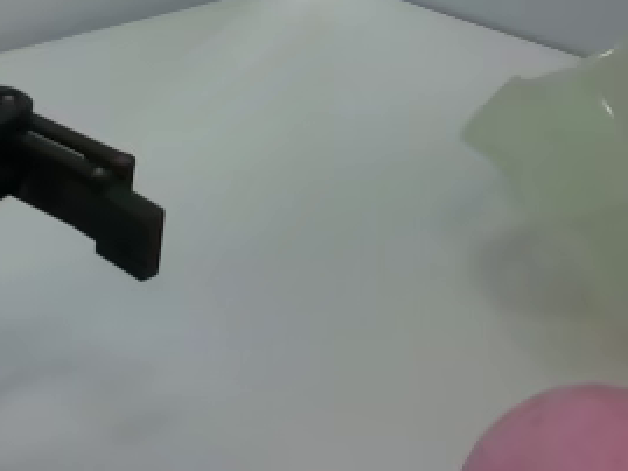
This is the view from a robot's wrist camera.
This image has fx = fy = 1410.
Input: Estimate the camera's range to pixel [150, 367]. (Unit: centimetres)
Output: 48.5 cm
Input: depth from camera for pixel [535, 271]
(Unit: centimetres)
Output: 52.6 cm
Input: How far is pixel [225, 332] located from pixel [358, 150]? (Unit: centimetres)
Output: 17.7 cm
Input: What's the camera depth reading for pixel [472, 17]? (Unit: centimetres)
Output: 81.9 cm
Input: Is distance camera to pixel [274, 378] smaller than 69 cm? Reply YES or NO.
Output: YES
